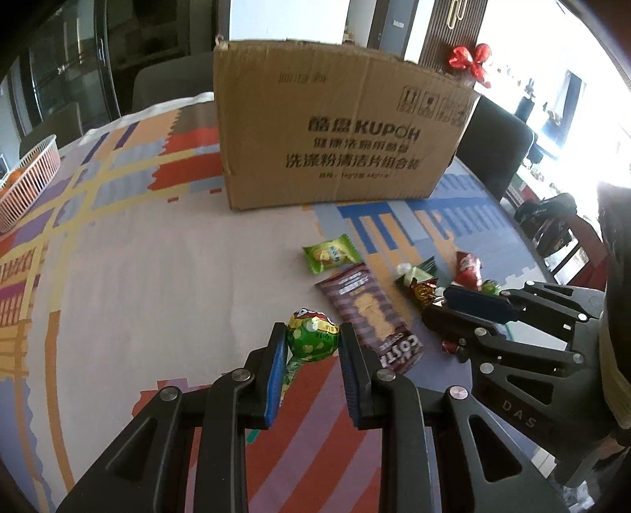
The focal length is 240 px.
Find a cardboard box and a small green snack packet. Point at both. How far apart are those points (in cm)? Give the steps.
Cardboard box: pixel (316, 122), depth ≈ 15.7 cm
Small green snack packet: pixel (331, 253), depth ≈ 18.8 cm
Difference in the image plane ≈ 9.8 cm
Depth difference = 18.8 - 15.7 = 3.1 cm
Straight-line distance = √(difference in the image plane² + depth difference²) = √(9.8² + 3.1²) = 10.3 cm
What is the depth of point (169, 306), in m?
0.163
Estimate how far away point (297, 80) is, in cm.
12.5
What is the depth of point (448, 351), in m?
0.164
